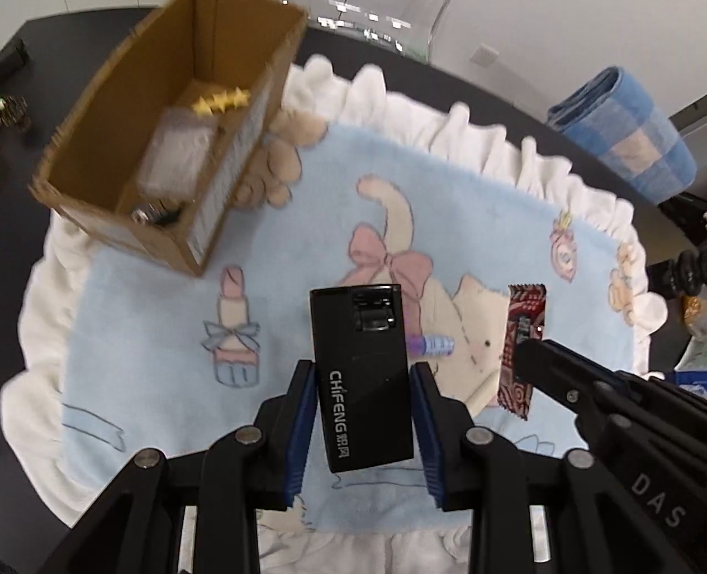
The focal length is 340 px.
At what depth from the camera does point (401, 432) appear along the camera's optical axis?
0.114 m

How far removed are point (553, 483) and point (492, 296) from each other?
0.305 metres

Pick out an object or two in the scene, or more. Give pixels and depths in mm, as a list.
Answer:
- cardboard box [171, 135]: 262 mm

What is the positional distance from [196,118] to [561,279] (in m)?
0.459

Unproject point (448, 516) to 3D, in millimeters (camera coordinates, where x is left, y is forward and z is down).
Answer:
(-94, 281, 232)

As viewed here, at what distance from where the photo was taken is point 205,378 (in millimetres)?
249

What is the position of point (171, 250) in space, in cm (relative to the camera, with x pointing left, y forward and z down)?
(10.3, 17.4, -2.0)

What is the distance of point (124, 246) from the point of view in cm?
20.9

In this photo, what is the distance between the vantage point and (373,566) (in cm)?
24.7

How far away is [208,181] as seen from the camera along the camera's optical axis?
0.166 metres

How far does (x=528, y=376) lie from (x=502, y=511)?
87 mm

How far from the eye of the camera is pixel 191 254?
19.8 centimetres

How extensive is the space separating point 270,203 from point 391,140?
150mm

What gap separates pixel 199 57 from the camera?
0.247m

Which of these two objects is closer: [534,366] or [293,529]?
[534,366]

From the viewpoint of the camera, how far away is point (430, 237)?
33.7cm
